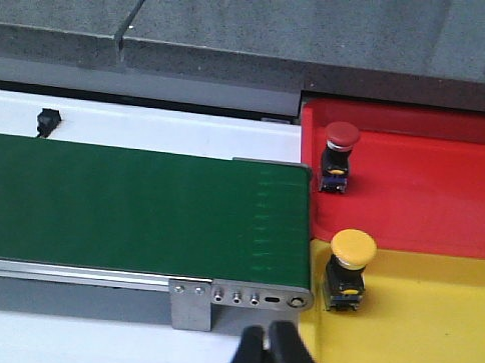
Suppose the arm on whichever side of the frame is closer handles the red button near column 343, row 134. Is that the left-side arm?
no
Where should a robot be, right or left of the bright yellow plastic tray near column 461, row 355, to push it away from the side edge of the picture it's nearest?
right
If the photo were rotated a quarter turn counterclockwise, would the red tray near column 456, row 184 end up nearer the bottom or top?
top
